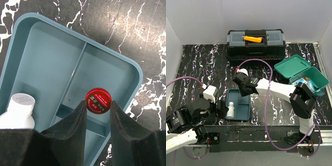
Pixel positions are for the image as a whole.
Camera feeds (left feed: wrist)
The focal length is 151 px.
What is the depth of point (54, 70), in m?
0.203
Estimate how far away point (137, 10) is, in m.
0.178
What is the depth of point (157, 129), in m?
0.225
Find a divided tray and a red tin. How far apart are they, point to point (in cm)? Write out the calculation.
Divided tray: pixel (40, 58), depth ≈ 19.9 cm
Red tin: pixel (98, 99), depth ≈ 14.3 cm
Difference across the image ≈ 9.2 cm
Depth difference = 19.9 - 14.3 = 5.6 cm
Total distance = √(difference across the image² + depth difference²) = √(9.2² + 5.6²) = 10.8 cm
